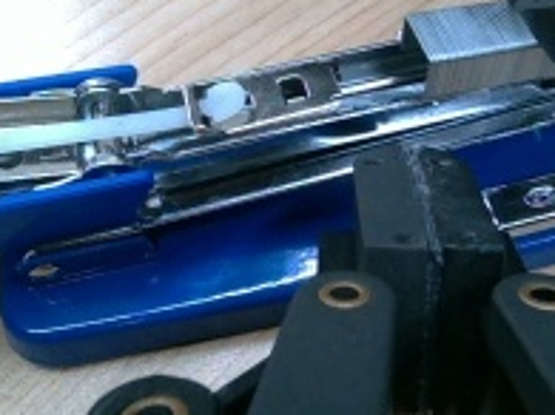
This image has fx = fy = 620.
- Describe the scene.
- A blue stapler lies open on a light wood-grain surface, showing its shiny metal channel and a block of staples. A pale, translucent strip with a rounded end runs along the metal part at the left. Black gripper fingers with brass-coloured rings at their joints reach in from the bottom right.
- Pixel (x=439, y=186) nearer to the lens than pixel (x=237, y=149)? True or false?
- True
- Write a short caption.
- Black gripper over an open blue stapler
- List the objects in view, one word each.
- Stapler, staples, gripper, table
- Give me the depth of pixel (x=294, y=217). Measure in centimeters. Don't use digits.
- Eleven centimetres
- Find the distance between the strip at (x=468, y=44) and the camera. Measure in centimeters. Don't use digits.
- Ten centimetres
